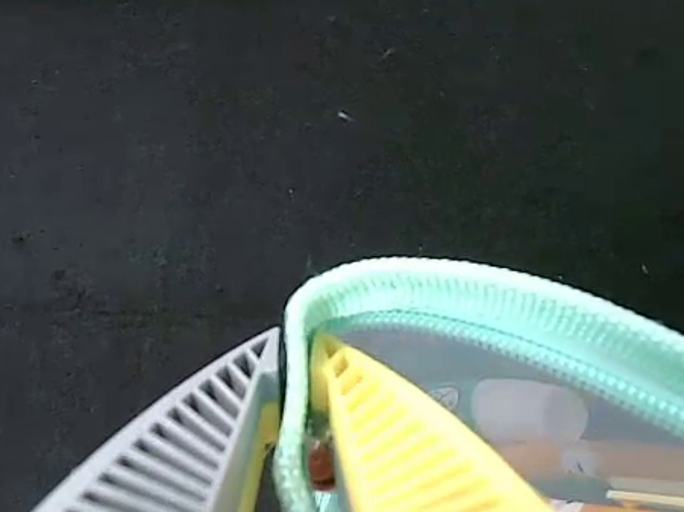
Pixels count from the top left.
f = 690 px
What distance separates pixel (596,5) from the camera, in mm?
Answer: Estimated at 312 mm.
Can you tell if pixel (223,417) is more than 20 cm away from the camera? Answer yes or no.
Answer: No.
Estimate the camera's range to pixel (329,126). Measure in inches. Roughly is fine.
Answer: Roughly 12 in from the viewpoint.
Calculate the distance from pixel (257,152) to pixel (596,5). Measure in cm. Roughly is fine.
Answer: That's roughly 17 cm.
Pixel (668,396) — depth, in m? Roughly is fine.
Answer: 0.12 m from the camera.
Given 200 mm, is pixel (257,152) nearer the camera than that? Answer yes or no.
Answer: No.
